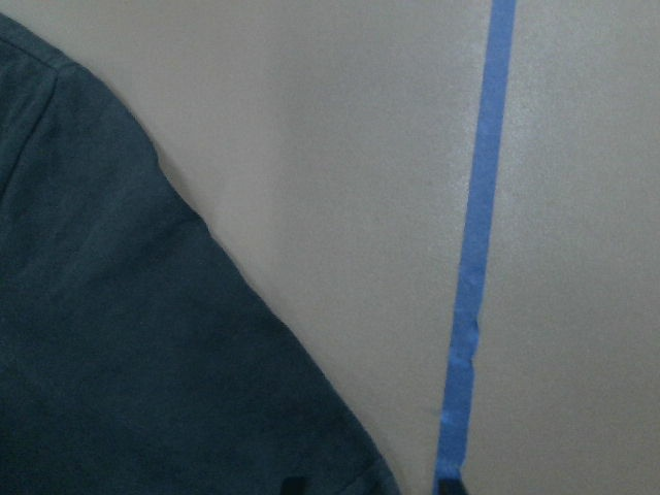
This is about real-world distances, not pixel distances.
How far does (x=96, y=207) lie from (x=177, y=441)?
0.351 feet

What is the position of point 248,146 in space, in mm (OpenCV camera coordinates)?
(-38, -45, 216)

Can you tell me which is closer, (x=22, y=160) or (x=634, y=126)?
(x=634, y=126)

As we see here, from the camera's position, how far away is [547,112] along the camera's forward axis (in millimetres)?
200

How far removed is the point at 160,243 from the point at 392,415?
120mm

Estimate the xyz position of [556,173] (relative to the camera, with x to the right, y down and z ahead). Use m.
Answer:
(0.091, -0.029, 0.193)

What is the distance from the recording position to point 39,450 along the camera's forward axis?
0.620 ft

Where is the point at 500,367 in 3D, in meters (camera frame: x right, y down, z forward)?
(0.063, 0.045, 0.178)

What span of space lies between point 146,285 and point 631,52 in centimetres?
22.8

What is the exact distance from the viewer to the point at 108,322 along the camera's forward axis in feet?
0.659

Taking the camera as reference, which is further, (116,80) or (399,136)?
(116,80)

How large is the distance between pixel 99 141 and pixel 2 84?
70 mm

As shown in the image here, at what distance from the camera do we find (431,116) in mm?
207

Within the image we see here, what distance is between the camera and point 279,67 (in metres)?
0.224

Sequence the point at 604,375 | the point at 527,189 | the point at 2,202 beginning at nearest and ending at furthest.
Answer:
the point at 604,375
the point at 527,189
the point at 2,202

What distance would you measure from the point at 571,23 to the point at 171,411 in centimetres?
23.6

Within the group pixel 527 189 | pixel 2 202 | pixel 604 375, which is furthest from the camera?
pixel 2 202

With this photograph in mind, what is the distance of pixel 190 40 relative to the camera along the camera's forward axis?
0.235 m

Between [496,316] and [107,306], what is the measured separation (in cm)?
15.9

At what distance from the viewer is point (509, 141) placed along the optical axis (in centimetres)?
19.9

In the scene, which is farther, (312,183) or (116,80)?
(116,80)

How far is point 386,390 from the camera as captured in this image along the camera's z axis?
0.596 ft

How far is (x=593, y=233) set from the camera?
7.28 inches
